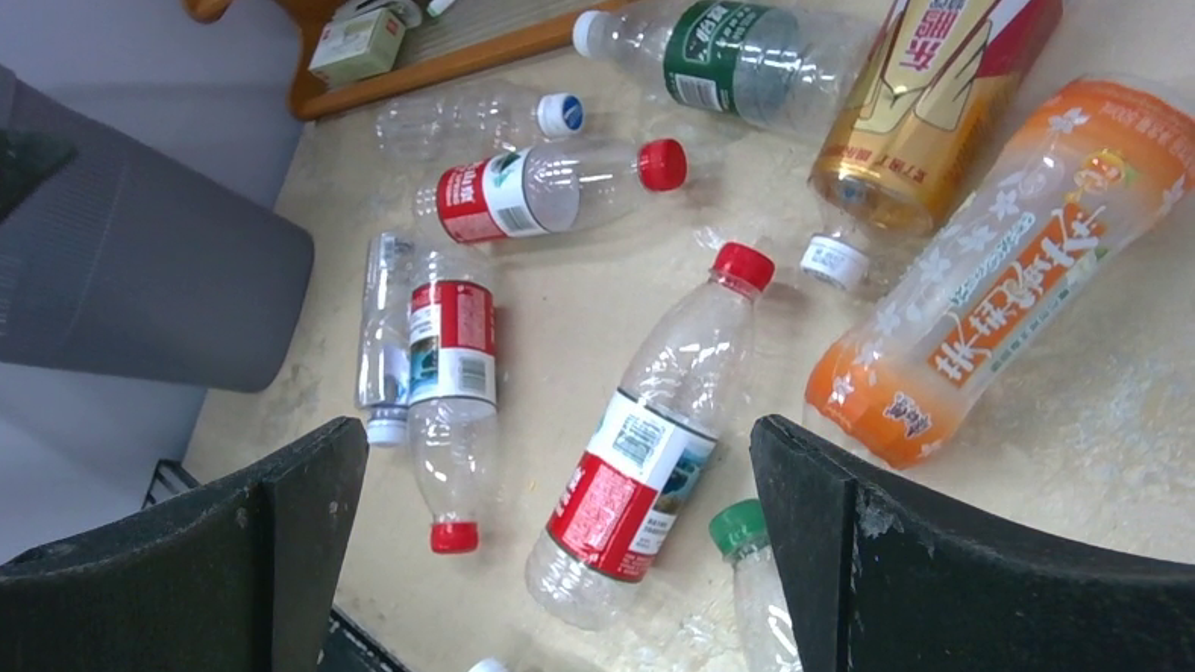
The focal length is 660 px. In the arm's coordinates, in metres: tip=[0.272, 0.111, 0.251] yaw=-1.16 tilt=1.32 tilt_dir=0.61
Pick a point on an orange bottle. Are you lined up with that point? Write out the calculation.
Orange bottle: pixel (1089, 178)
Going straight down, the gripper lands at: (859, 521)
Gap right in the image ≈ 0.121 m
Gap up in the image ≈ 0.114 m
Image right, in the arm's axes = (cos(yaw), sin(yaw)) = (cos(-1.16), sin(-1.16)) = (0.399, -0.917)
Image up, in the arm's axes = (-sin(yaw), cos(yaw)) = (0.917, 0.399)
Move = gap right · image right + gap up · image up = 0.121 · (0.399, -0.917) + 0.114 · (0.917, 0.399) = (0.153, -0.065) m
New position = tip + move = (0.272, 0.111) + (0.153, -0.065) = (0.425, 0.046) m
Distance to move = √(0.153² + (-0.065)²) = 0.166 m
Lined up (within 0.02 m)? 0.166 ≥ 0.02, so no
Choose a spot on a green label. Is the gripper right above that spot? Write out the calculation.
Green label: pixel (701, 53)
Going straight down, the gripper lands at: (859, 521)
Gap right in the image ≈ -0.029 m
Gap up in the image ≈ 0.264 m
Image right, in the arm's axes = (cos(yaw), sin(yaw)) = (cos(-1.16), sin(-1.16)) = (0.399, -0.917)
Image up, in the arm's axes = (-sin(yaw), cos(yaw)) = (0.917, 0.399)
Move = gap right · image right + gap up · image up = -0.029 · (0.399, -0.917) + 0.264 · (0.917, 0.399) = (0.231, 0.132) m
New position = tip + move = (0.272, 0.111) + (0.231, 0.132) = (0.503, 0.243) m
Distance to move = √(0.231² + 0.132²) = 0.266 m
Lined up (within 0.02 m)? 0.266 ≥ 0.02, so no
